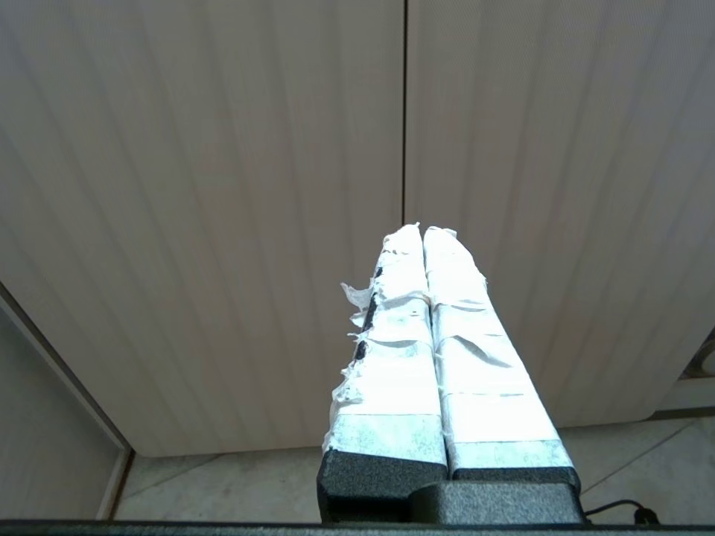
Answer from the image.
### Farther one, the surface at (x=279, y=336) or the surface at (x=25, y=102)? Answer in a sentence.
The surface at (x=279, y=336) is the farther one.

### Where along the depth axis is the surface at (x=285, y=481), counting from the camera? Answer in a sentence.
I'd say 80.6 centimeters.

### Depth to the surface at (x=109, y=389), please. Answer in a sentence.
It's 66.9 centimeters away.

